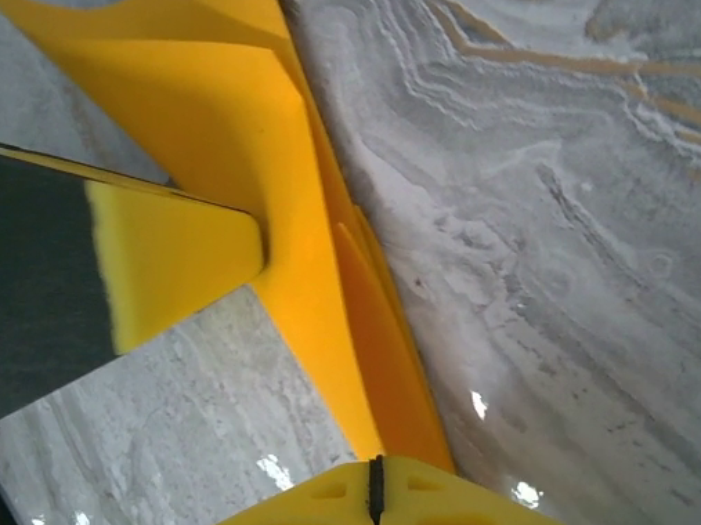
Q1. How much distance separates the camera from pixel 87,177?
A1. 11.0 cm

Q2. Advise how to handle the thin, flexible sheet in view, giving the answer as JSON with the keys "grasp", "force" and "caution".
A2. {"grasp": "pinch a raised fold or free edge", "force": "light", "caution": "lift slowly to avoid tearing it or adding creases"}

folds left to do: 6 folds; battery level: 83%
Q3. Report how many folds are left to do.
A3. There are 6 folds left to do.

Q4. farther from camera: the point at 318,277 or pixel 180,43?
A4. pixel 180,43

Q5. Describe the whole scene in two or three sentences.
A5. A creased, folded sheet of yellow-orange material lies on a glossy grey surface with a marble-like pattern. A dark flat piece with a yellow end reaches in from the left and meets the sheet, and part of a yellow gripper shows at the bottom edge. Small bright reflections shine on the surface.

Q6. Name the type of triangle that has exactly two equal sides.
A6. A triangle with exactly two equal sides is an isosceles triangle.

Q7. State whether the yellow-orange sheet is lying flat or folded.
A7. Folded and creased

